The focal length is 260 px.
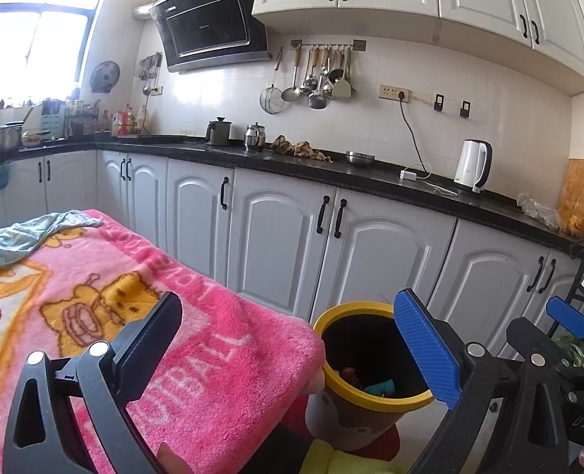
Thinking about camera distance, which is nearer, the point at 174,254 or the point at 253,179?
the point at 253,179

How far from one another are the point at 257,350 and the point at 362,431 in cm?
28.4

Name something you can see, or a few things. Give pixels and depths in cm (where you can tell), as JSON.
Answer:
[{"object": "white kettle", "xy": [473, 165], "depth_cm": 88.1}, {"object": "black counter", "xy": [369, 171]}, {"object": "light blue cloth", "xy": [1, 243]}, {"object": "pink blanket", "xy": [242, 351], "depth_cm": 29.9}]

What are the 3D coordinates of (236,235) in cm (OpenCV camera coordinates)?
(-21.8, -0.4, 102.2)

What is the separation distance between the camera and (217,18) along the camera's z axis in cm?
110.6

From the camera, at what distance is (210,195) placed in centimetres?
102.4

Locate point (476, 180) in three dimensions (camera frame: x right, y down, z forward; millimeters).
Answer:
(777, -224, 879)

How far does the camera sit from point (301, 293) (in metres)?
0.97

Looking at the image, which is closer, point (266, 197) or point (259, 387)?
point (259, 387)

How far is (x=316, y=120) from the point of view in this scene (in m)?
1.31

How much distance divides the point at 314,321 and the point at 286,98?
1162 millimetres

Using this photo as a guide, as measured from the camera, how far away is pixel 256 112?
1430mm

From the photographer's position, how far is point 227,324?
0.34 meters

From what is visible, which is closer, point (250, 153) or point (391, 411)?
point (391, 411)

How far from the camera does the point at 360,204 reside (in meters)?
0.79

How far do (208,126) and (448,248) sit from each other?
1370 millimetres

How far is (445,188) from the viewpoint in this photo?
2.826 ft

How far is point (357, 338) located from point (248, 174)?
664 mm
